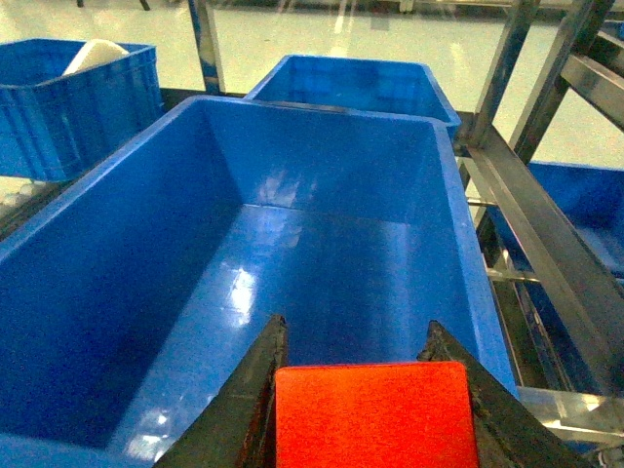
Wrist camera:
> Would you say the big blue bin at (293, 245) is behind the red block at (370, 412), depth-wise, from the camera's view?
Yes.
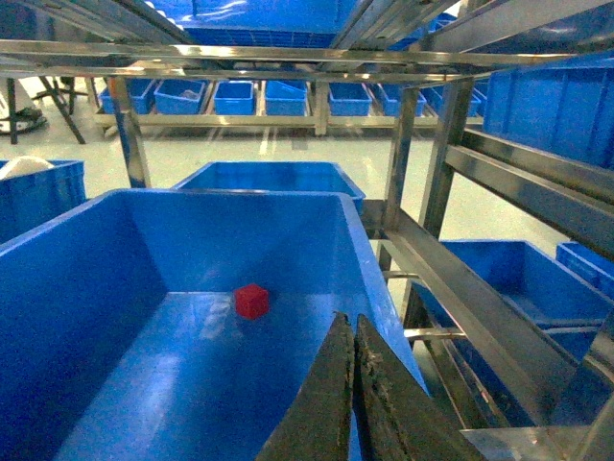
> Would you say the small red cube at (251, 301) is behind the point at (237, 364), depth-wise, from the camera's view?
Yes.
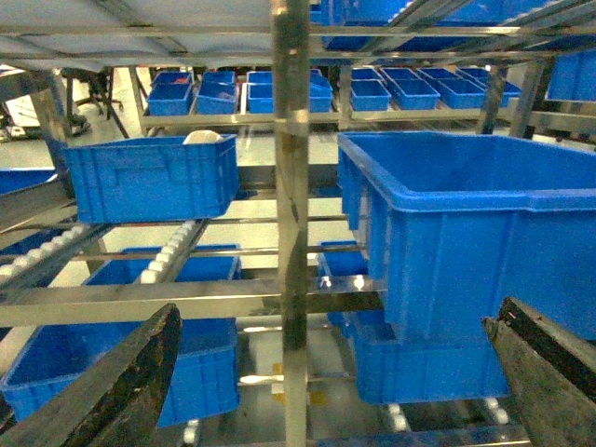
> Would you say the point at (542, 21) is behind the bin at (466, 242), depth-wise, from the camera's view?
Yes.
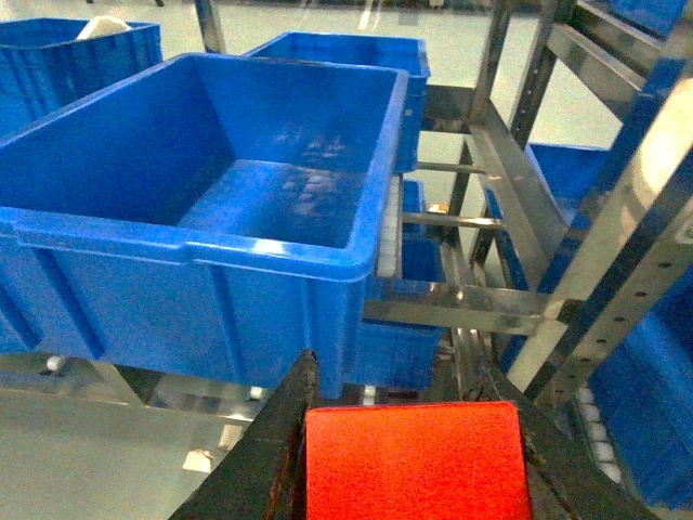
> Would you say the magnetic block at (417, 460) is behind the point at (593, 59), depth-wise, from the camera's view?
No.
